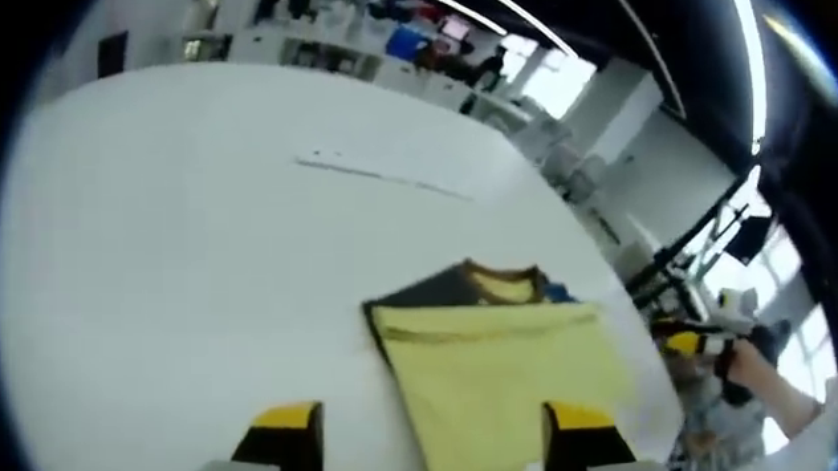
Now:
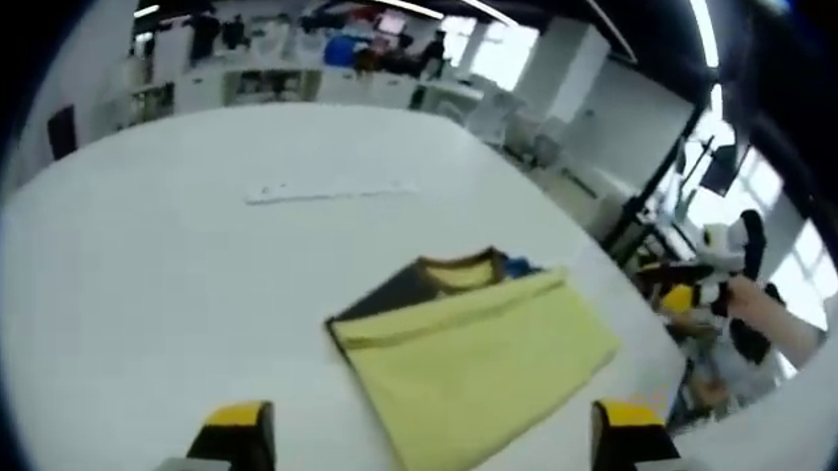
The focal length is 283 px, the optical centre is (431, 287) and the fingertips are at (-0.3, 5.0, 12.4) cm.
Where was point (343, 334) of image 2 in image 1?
[384, 320]
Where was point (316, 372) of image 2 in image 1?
[349, 357]
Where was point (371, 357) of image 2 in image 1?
[408, 352]
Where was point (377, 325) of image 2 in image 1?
[418, 319]
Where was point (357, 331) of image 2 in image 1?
[398, 321]
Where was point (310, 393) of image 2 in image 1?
[337, 379]
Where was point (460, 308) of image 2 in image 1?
[499, 320]
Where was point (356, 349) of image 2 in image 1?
[394, 340]
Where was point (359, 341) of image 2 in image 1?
[399, 332]
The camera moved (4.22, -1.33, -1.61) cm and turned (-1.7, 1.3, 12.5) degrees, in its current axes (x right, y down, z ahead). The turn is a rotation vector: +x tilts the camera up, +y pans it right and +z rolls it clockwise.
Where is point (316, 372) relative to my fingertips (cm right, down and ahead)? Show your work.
Same point in image 1: (349, 357)
Lens distortion: too large to triangulate
Estimated depth ≈ 22.3 cm
Right of the camera ≈ -10.0 cm
Down from the camera ≈ 7.3 cm
From the fingertips = (right, down, depth) - fingertips = (-10.0, 7.3, 22.3) - (-0.3, 5.0, 12.4) = (-9.7, 2.3, 9.9) cm
Between the fingers? no
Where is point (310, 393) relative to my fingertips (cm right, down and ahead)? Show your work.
Same point in image 1: (337, 379)
Lens distortion: too large to triangulate
Estimated depth ≈ 20.9 cm
Right of the camera ≈ -10.1 cm
Down from the camera ≈ 8.8 cm
From the fingertips = (right, down, depth) - fingertips = (-10.1, 8.8, 20.9) - (-0.3, 5.0, 12.4) = (-9.8, 3.8, 8.5) cm
Between the fingers? no
